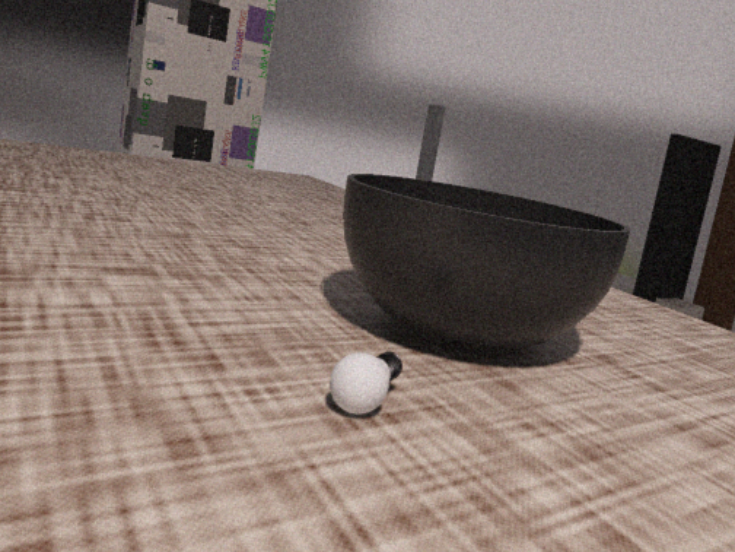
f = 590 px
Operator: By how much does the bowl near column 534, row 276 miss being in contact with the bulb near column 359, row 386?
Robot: 37 millimetres.
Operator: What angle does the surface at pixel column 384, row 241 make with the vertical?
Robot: 10°.
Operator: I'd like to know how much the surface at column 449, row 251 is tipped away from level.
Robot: 85°.
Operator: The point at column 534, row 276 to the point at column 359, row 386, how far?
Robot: 96 millimetres.
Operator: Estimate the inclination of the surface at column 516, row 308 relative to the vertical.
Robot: 24°.
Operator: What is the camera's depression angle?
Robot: 14°.
